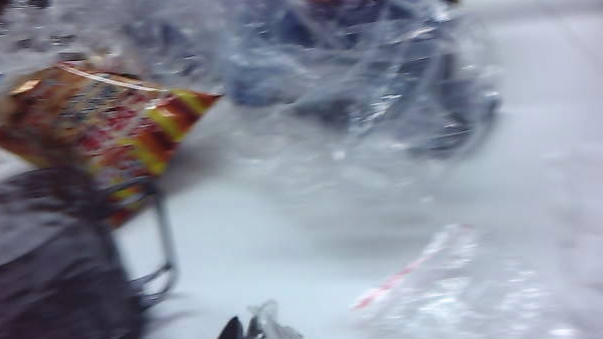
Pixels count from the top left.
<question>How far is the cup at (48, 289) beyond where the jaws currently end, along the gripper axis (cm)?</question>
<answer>7.2</answer>
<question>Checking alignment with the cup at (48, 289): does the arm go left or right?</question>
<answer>left</answer>
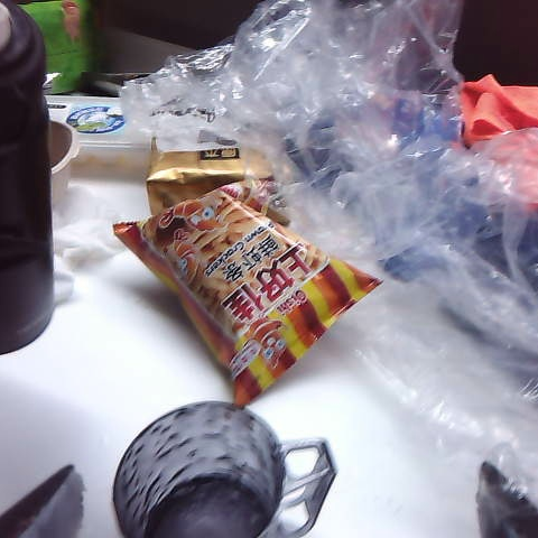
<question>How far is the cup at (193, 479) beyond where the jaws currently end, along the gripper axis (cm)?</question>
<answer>12.6</answer>
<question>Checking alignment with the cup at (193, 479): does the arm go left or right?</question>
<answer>left</answer>
